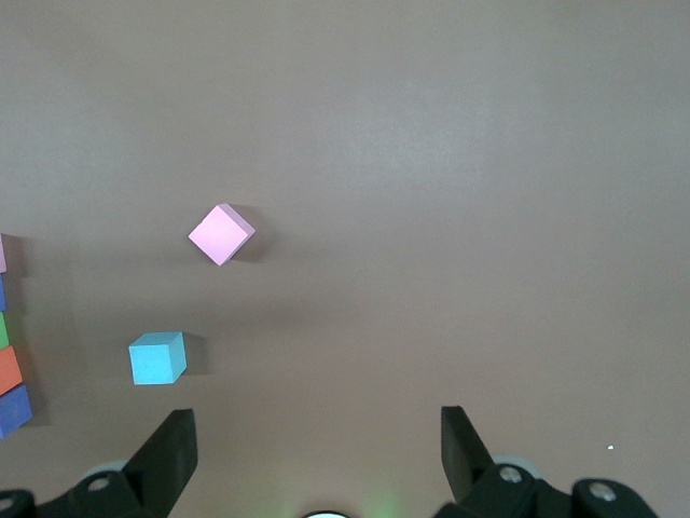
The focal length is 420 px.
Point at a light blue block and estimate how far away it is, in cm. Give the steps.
Location: (156, 355)
Endpoints: (131, 359), (185, 357)
Size in pixels = √((185 - 131)² + (359 - 357)²) = 54 px
Actual size ≈ 7.6 cm
Distance from the camera = focal length × actual size / size in pixels = 420 × 7.6 / 54 = 59.1 cm
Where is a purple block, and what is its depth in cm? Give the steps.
Location: (17, 412)
Endpoints: (16, 386), (16, 430)
Size in pixels = 430 - 386 = 44 px
Actual size ≈ 6.5 cm
Distance from the camera = focal length × actual size / size in pixels = 420 × 6.5 / 44 = 62.0 cm
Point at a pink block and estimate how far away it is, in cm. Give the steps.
Location: (223, 231)
Endpoints: (206, 218), (238, 250)
Size in pixels = √((238 - 206)² + (250 - 218)²) = 45 px
Actual size ≈ 6.1 cm
Distance from the camera = focal length × actual size / size in pixels = 420 × 6.1 / 45 = 56.9 cm
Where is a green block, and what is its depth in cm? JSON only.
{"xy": [3, 328], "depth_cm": 64.4}
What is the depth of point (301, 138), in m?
0.61
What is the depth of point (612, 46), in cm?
59.4
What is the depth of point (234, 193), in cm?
62.4
